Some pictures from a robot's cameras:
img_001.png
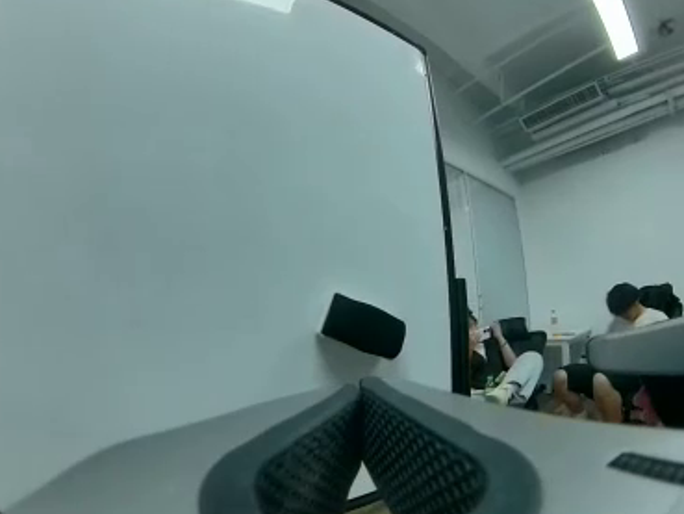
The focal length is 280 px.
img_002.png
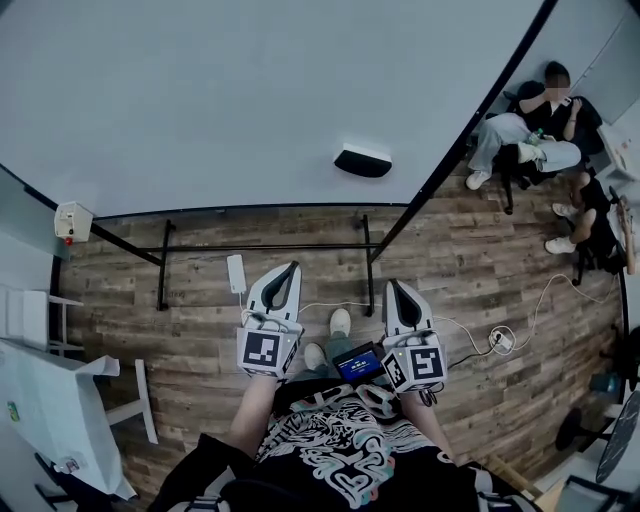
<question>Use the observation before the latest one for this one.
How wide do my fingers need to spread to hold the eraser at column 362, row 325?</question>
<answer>roughly 57mm</answer>
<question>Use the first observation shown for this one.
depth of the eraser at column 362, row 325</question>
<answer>roughly 316mm</answer>
